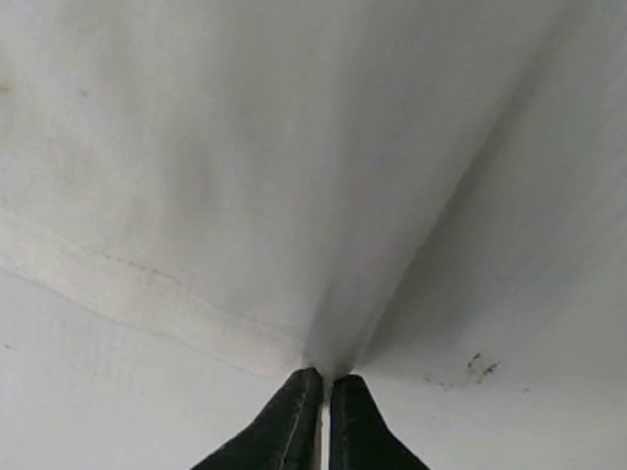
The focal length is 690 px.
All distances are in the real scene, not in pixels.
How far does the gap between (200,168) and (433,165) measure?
4.2cm

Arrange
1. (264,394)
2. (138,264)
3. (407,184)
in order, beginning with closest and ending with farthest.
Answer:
(407,184) → (138,264) → (264,394)

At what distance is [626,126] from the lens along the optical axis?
0.10m

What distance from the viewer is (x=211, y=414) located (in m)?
0.18

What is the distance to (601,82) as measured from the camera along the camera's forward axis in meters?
0.10

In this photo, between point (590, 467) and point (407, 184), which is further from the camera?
point (590, 467)

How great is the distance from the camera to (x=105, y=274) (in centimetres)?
15.2

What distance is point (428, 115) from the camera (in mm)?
108

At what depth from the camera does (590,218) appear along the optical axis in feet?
0.37

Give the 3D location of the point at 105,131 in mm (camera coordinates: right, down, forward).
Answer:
(-36, -18, 126)

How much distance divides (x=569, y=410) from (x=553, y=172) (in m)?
0.06

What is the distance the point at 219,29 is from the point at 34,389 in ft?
0.42

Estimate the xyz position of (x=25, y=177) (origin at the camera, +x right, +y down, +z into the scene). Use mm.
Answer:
(-55, -11, 138)

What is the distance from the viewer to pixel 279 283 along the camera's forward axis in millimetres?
141

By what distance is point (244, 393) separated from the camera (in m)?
0.17

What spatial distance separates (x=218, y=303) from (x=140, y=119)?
0.146 feet

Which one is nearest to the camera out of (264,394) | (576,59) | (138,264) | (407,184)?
(576,59)

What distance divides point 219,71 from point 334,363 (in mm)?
70

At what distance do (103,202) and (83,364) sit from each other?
2.32 inches

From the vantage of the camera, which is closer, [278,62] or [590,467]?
[278,62]

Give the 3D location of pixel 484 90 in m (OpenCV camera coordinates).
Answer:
(0.025, -0.021, 0.103)

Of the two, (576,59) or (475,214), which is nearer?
(576,59)

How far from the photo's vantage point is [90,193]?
137mm
